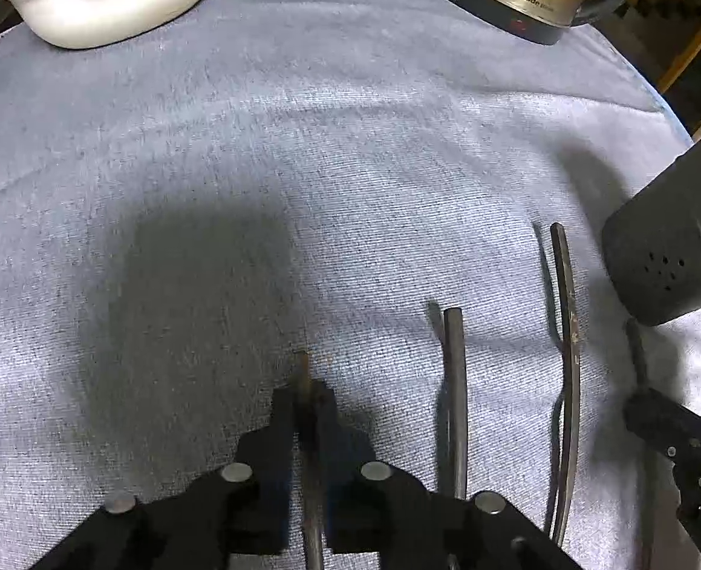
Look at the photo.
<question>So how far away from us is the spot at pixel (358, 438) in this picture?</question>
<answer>Estimated at 3.8in.</answer>
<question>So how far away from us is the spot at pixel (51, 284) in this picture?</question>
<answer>Estimated at 4.7in.</answer>
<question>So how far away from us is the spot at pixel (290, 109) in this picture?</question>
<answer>Estimated at 6.8in.</answer>
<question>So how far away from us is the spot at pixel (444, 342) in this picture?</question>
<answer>Estimated at 5.7in.</answer>
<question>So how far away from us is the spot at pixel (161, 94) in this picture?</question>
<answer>Estimated at 6.5in.</answer>
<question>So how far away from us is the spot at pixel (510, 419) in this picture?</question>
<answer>Estimated at 5.5in.</answer>
